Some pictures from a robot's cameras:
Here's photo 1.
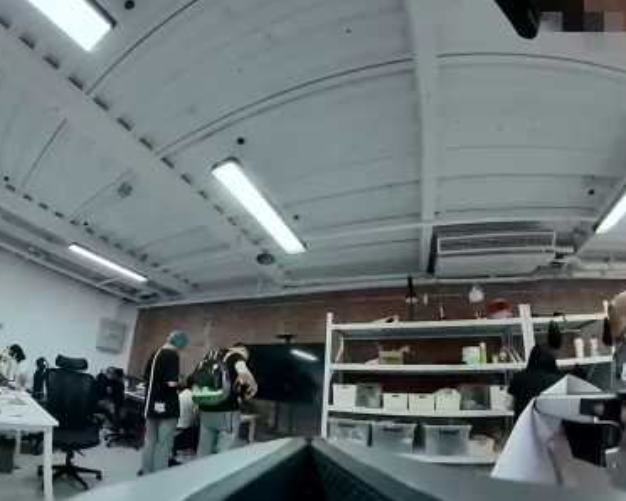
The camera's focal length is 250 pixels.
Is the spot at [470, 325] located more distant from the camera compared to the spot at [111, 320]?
no

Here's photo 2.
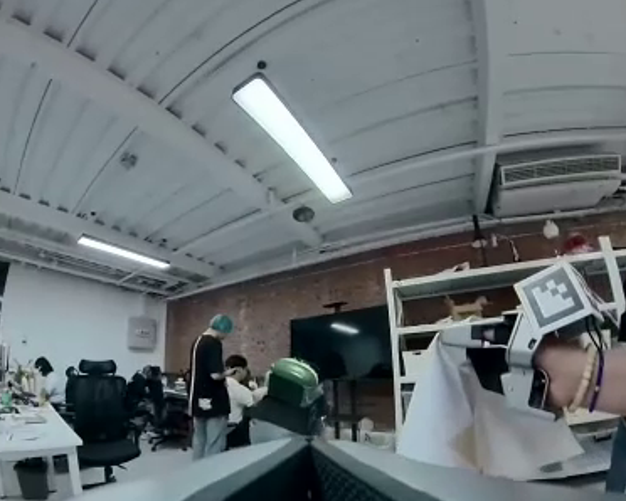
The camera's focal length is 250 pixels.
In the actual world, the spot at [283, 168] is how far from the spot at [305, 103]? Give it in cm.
69 cm

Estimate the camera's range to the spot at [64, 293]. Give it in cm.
287 cm

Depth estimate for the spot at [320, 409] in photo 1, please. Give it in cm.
261 cm

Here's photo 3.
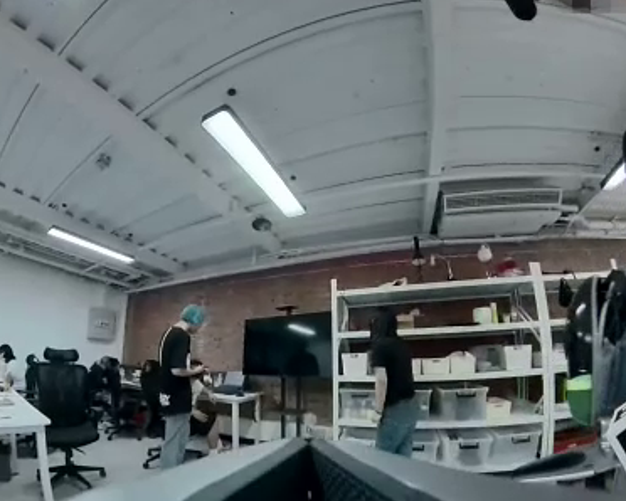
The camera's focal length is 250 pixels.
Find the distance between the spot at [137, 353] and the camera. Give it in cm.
371 cm

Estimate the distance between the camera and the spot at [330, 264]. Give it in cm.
332 cm

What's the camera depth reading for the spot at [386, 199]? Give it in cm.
278 cm

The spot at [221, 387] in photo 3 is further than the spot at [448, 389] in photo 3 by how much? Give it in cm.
86 cm

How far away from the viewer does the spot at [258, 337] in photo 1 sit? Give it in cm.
341 cm

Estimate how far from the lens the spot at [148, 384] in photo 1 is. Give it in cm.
189 cm

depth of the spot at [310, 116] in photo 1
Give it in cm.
171 cm

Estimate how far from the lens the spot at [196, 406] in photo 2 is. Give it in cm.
157 cm

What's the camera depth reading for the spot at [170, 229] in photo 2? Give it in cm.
303 cm

